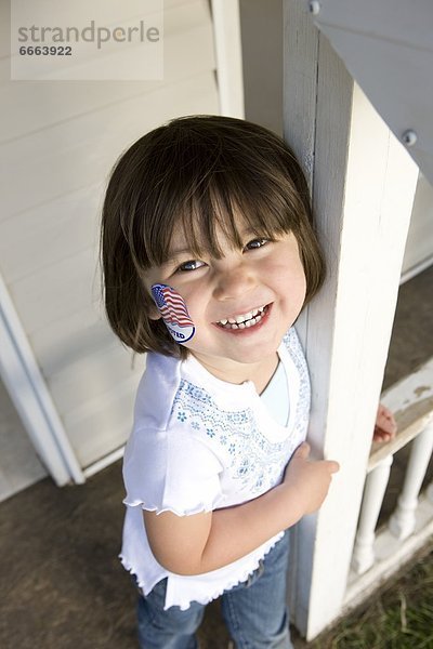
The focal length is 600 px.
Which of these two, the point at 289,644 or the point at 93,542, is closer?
the point at 289,644

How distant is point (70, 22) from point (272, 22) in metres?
0.66

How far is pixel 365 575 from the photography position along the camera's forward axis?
4.45 ft

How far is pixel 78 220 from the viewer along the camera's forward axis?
4.15ft

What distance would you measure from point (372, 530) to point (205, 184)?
97 centimetres

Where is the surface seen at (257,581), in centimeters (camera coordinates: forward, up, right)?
(107, -46, 7)

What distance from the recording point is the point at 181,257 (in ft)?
2.08

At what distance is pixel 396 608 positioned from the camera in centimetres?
139

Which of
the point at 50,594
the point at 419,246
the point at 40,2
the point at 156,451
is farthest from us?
the point at 419,246

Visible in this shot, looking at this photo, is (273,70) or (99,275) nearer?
(99,275)

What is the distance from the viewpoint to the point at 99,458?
174 centimetres

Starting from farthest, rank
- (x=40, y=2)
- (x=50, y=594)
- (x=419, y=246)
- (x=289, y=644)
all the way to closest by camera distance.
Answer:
(x=419, y=246), (x=50, y=594), (x=289, y=644), (x=40, y=2)

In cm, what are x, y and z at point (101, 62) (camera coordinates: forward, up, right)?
(113, 49, -22)

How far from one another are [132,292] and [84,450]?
3.43ft

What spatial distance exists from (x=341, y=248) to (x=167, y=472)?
337 mm

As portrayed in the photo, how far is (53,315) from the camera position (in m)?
1.35

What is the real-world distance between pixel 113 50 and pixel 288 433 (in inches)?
30.7

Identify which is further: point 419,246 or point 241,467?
point 419,246

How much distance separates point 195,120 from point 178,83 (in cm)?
66

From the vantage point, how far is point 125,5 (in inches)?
43.4

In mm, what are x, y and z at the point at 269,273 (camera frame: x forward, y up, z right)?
(654, 56, 57)

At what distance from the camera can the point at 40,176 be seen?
1158 mm

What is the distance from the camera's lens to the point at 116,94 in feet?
3.89
